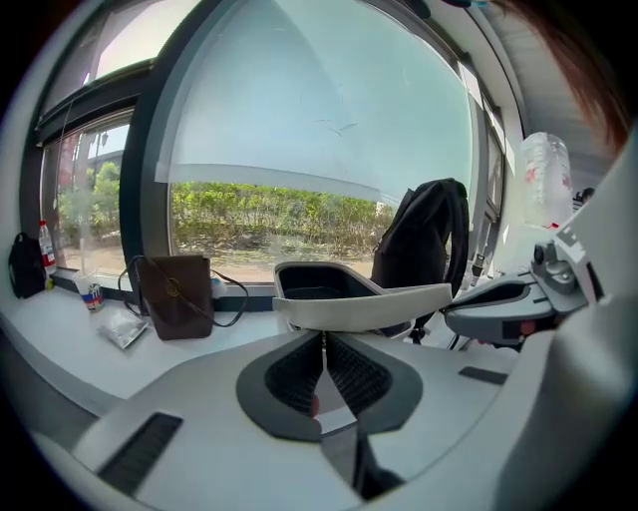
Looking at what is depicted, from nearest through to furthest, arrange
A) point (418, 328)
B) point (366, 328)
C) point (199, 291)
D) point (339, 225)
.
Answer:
1. point (366, 328)
2. point (199, 291)
3. point (418, 328)
4. point (339, 225)

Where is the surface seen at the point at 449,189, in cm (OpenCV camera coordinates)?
(34.3, -17.1, 31.1)

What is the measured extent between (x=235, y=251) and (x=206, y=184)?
21.3 centimetres

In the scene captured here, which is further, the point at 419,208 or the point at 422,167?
the point at 422,167

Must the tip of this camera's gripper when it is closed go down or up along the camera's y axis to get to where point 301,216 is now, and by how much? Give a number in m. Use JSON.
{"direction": "up", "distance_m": 0.172}

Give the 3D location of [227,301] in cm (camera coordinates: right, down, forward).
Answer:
(-25.7, 13.6, 37.0)

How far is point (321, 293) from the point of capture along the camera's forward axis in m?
0.333

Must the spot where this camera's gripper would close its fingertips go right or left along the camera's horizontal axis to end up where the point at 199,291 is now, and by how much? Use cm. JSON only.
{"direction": "left", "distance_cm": 27.0}

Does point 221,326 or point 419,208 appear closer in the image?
point 221,326

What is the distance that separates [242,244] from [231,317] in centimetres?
21.9

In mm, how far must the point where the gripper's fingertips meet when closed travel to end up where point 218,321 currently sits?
378

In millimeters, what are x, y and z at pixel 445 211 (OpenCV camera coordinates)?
(381, -129, 375)

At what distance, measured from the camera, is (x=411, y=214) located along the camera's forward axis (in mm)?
368

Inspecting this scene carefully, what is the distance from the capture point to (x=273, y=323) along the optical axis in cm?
38.0

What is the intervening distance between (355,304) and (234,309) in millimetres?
412

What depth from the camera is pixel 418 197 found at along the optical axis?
1.214 feet

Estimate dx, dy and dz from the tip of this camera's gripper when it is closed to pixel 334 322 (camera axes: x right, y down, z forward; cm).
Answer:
(0.2, -0.6, -1.3)

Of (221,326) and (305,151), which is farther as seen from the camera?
(305,151)

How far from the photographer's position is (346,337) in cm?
9.0

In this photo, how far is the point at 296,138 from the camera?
0.370 m

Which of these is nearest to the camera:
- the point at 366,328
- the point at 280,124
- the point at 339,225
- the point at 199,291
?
the point at 366,328

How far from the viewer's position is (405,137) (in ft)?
1.584

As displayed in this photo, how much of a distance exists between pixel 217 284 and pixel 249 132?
0.411 metres

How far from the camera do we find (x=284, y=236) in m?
0.475

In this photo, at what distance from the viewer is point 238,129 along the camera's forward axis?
0.311 m

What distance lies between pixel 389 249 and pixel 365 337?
0.375 m

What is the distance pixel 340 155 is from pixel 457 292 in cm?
62.9
